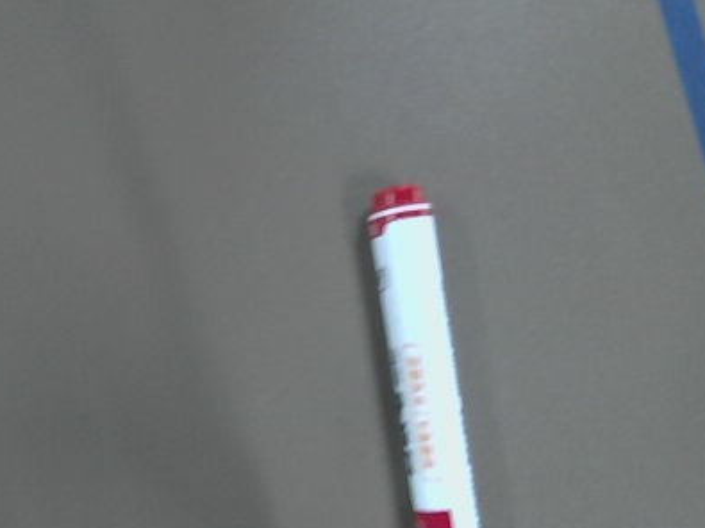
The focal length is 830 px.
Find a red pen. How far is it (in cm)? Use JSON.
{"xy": [400, 222], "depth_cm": 19.2}
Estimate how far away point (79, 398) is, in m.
0.193
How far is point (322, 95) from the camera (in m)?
0.199
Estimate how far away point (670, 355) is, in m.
0.196
